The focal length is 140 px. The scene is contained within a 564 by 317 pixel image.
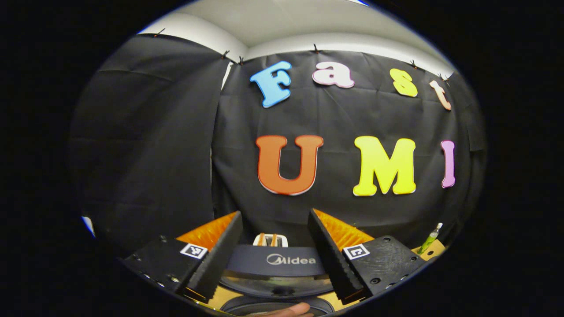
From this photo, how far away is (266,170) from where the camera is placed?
1.992ft

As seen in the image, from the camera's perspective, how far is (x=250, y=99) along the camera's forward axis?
2.277 feet

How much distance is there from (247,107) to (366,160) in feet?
2.13

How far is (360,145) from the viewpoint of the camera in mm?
525

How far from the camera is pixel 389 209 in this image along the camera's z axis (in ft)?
1.51

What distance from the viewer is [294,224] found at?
1.769 feet

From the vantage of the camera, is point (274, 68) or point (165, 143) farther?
point (274, 68)

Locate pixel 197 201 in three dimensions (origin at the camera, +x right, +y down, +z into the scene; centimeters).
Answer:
(-40.5, 23.7, 57.9)

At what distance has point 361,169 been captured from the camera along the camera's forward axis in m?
0.51

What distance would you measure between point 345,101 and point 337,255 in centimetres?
68.8

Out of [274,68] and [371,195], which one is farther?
[274,68]

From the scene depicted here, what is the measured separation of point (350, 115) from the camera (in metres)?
0.56

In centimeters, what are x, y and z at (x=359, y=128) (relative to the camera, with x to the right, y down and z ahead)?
(35.2, -15.5, 53.6)

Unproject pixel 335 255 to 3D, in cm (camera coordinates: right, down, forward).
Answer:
(3.8, 7.5, 7.0)

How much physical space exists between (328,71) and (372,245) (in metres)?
0.82

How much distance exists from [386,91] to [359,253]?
0.79 m

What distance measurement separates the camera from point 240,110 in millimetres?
688

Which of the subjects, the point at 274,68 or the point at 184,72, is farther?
the point at 274,68

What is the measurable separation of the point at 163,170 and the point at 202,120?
1.125ft

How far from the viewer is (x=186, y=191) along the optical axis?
1.781 feet

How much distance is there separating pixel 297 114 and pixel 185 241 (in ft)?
2.12
